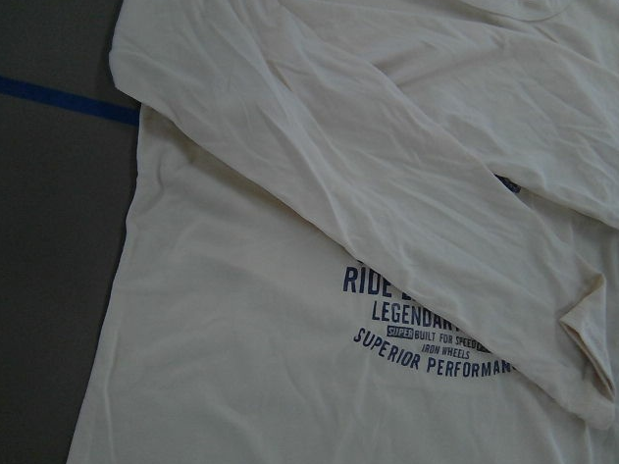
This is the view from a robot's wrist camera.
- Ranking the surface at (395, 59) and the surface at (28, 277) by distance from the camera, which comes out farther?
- the surface at (395, 59)
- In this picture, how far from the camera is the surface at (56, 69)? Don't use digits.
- twenty-seven centimetres
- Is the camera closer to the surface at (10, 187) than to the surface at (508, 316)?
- yes
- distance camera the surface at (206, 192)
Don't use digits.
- twenty-eight centimetres
